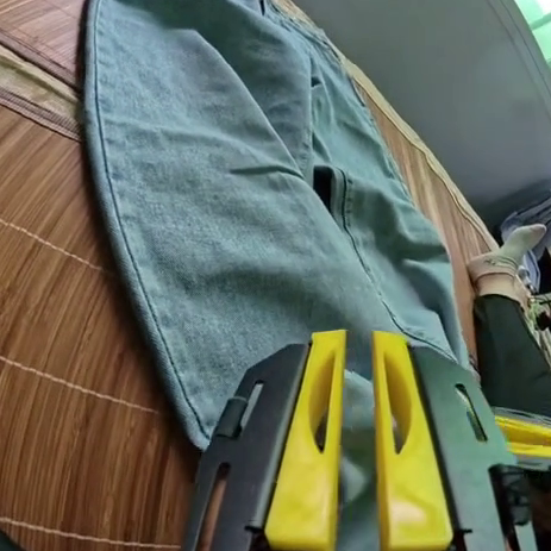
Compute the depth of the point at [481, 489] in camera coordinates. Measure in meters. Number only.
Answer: 0.05
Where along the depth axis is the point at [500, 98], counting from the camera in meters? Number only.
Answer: 1.45
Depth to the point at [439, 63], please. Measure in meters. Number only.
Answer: 1.39
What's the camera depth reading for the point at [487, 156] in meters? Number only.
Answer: 1.70
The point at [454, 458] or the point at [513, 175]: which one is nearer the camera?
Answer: point at [454, 458]
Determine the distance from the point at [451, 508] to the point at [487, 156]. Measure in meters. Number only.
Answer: 2.18
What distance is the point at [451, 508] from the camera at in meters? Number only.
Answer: 0.05
